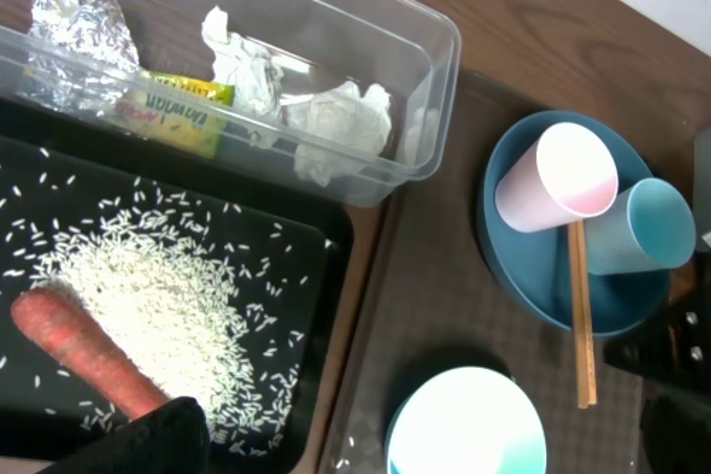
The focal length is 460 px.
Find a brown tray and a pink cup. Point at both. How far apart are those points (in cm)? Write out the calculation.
Brown tray: at (442, 321), depth ~ 37.7 cm
Pink cup: at (558, 185), depth ~ 35.6 cm
Gap across the image ~ 14.0 cm
Depth gap = 37.7 - 35.6 = 2.1 cm
Straight-line distance = sqrt(gap across the image**2 + depth gap**2) = sqrt(14.0**2 + 2.1**2) = 14.2 cm
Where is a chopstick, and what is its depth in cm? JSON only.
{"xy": [586, 398], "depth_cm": 32.9}
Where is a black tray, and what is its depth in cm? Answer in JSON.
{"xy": [104, 156], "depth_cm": 30.9}
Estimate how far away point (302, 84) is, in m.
0.375
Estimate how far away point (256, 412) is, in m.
0.311
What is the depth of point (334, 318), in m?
0.335
